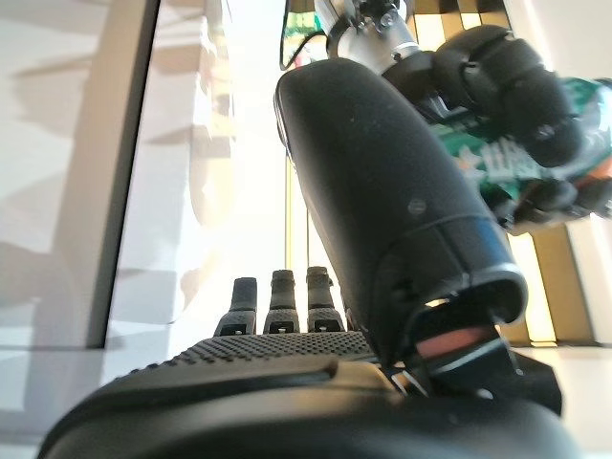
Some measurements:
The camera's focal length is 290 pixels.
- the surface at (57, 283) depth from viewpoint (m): 0.216
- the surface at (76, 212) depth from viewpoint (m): 0.230
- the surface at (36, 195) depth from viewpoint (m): 0.237
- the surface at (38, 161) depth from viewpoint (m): 0.245
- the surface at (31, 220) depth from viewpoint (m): 0.232
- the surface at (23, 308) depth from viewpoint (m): 0.214
